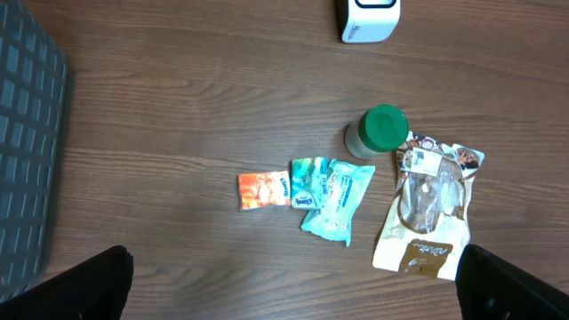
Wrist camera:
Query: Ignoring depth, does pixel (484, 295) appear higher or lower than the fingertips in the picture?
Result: lower
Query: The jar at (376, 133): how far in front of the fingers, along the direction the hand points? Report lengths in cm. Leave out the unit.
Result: 30.2
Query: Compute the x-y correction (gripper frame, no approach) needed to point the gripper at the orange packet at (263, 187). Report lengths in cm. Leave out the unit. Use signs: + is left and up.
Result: [+3.1, -14.5]
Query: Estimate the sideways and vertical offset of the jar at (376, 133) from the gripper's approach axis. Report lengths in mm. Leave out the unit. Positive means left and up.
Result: [-125, -69]
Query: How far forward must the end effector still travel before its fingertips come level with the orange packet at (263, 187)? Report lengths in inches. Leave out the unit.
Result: 11.3
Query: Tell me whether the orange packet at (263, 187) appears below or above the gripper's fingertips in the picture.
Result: above
